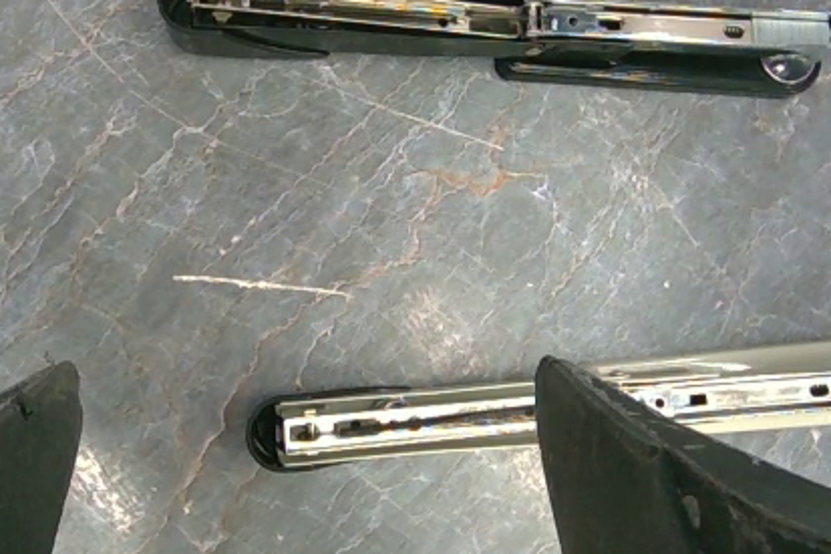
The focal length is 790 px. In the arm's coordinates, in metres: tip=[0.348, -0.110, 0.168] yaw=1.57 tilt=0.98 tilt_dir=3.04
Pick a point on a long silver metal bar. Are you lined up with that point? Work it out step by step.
Long silver metal bar: pixel (819, 383)
Spot straight below the gripper: (248, 373)
Gap right in the picture ≈ 0.231 m
Gap up in the picture ≈ -0.006 m
Picture right, in the arm's axes = (cos(yaw), sin(yaw)) = (cos(1.57), sin(1.57)) = (0.001, 1.000)
Picture up, in the arm's axes = (-sin(yaw), cos(yaw)) = (-1.000, 0.001)
Move = gap right × picture right + gap up × picture up = 0.231 × (0.001, 1.000) + (-0.006) × (-1.000, 0.001) = (0.006, 0.231) m
Goal = tip + move = (0.348, -0.110) + (0.006, 0.231) = (0.354, 0.121) m
Length of the move = √(0.006² + 0.231²) = 0.231 m
Lined up (within 0.02 m)? 0.231 ≥ 0.02, so no
